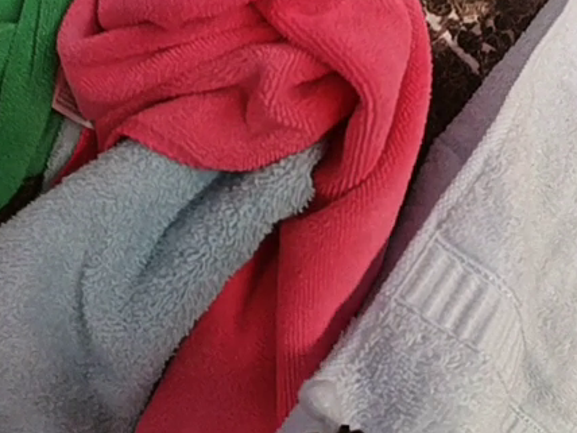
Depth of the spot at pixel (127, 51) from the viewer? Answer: 13.0 centimetres
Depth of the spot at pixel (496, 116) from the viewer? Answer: 15.4 centimetres
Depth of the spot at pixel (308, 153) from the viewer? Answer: 13.6 centimetres
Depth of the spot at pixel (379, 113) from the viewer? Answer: 12.0 centimetres
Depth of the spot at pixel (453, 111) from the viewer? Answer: 19.3 centimetres
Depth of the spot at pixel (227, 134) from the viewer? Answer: 13.7 centimetres
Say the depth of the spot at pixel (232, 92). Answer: 13.8 centimetres
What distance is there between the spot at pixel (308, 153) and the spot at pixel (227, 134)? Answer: 2.5 centimetres
